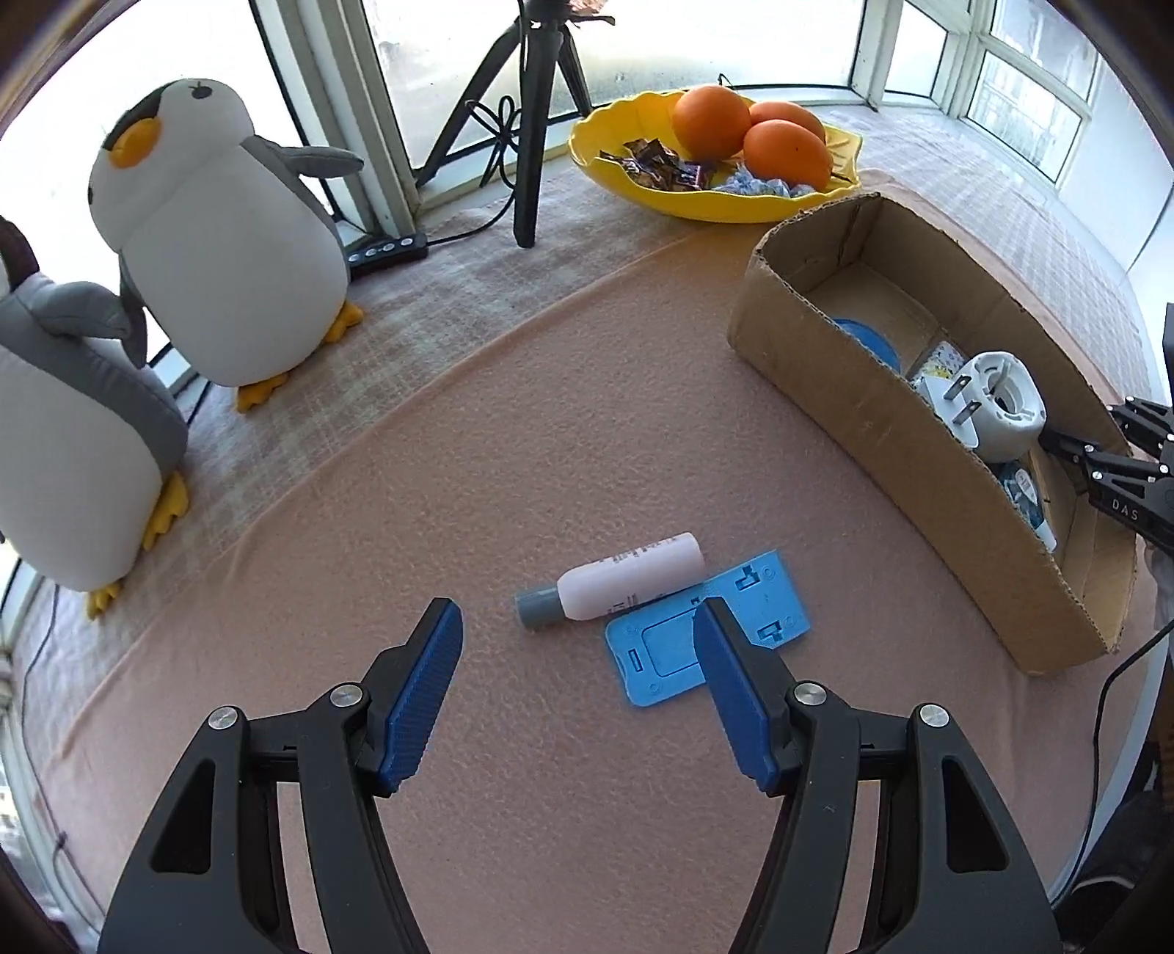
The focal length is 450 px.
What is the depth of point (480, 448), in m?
0.21
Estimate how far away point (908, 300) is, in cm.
22.9
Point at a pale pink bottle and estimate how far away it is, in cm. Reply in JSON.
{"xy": [633, 577], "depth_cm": 15.9}
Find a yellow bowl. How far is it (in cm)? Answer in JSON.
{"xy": [637, 117], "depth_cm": 29.7}
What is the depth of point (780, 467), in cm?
19.2
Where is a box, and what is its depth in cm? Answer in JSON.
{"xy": [866, 260], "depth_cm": 24.3}
